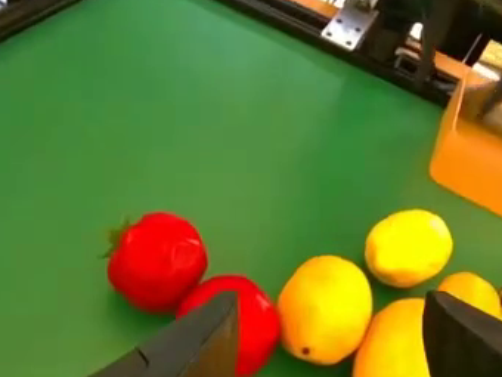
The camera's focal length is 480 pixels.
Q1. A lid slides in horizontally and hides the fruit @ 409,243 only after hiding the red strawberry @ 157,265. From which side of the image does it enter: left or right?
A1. left

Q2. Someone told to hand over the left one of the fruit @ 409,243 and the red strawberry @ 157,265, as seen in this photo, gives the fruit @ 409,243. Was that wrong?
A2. yes

